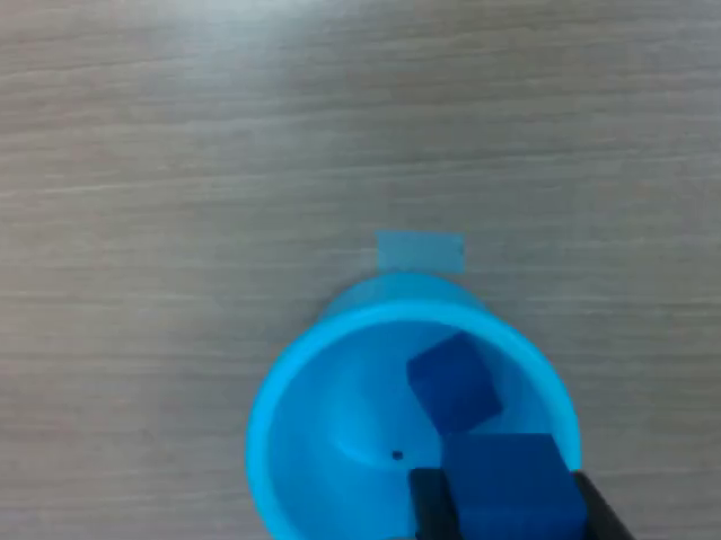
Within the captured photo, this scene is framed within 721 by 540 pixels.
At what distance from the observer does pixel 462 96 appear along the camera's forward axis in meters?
0.254

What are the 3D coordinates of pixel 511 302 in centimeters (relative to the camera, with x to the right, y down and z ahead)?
(5.9, 1.3, 27.1)

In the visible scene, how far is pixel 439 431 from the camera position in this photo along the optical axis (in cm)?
25.1

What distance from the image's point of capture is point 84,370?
28.4 cm

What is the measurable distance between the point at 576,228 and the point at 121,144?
175mm

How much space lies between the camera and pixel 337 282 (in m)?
0.272

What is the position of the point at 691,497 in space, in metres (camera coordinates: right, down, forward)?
(0.136, 0.094, 0.286)

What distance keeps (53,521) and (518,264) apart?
226 mm

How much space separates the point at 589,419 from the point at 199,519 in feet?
0.554

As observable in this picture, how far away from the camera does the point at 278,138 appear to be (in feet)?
0.853

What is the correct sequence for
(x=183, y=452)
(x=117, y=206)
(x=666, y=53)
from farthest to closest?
(x=183, y=452), (x=117, y=206), (x=666, y=53)

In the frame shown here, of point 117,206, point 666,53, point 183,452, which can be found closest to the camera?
point 666,53

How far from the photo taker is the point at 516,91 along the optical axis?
0.830 feet

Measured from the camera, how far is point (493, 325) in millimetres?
194

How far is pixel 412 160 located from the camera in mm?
260

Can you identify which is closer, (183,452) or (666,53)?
(666,53)

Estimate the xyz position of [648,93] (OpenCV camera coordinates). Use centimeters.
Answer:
(10.4, -6.4, 25.1)

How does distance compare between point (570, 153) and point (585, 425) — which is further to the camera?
point (585, 425)

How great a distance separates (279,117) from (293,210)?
0.035 m

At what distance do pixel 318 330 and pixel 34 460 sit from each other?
0.170 meters

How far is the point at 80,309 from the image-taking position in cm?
27.8

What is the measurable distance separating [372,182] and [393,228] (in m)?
0.019
